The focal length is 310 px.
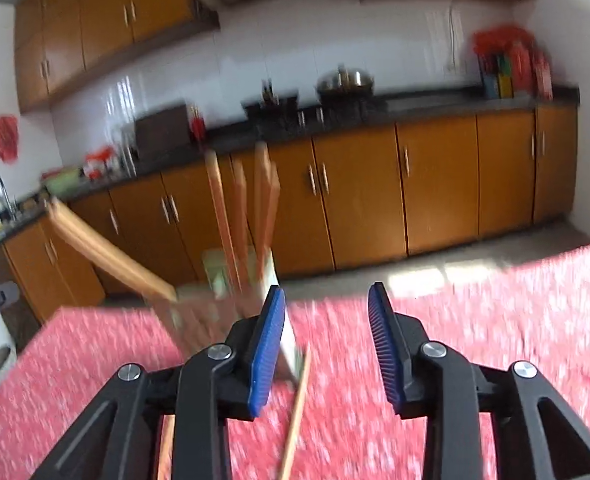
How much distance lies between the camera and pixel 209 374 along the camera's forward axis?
7.5 cm

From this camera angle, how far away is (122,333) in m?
0.47

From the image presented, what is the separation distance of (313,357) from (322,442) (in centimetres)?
12.2

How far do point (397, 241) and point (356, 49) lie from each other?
1180 millimetres

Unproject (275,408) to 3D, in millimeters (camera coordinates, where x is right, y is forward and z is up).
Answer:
(-25, 304, -187)

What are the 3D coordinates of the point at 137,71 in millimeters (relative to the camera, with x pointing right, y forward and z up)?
(-1137, 1707, 1131)

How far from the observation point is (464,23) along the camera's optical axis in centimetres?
140.8

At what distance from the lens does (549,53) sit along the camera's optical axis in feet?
3.69

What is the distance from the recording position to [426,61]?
1568mm

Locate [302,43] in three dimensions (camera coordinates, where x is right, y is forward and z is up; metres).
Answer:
(0.022, 1.592, 1.182)

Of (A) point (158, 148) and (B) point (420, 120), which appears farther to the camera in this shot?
(A) point (158, 148)

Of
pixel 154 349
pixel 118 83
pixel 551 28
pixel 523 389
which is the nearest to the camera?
pixel 523 389

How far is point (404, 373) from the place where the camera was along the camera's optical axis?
0.238 ft

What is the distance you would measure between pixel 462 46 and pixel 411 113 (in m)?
0.92

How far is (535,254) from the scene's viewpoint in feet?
4.19

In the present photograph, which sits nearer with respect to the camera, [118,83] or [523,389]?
[523,389]

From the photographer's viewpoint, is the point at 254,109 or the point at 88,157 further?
the point at 88,157

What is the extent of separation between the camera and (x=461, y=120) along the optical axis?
1202 millimetres

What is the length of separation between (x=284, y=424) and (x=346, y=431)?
0.07 metres

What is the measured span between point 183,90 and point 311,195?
1169 mm

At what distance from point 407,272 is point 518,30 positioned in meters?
1.75

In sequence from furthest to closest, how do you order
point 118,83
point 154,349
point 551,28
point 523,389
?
1. point 118,83
2. point 551,28
3. point 154,349
4. point 523,389

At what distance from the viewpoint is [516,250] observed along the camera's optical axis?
1367 millimetres
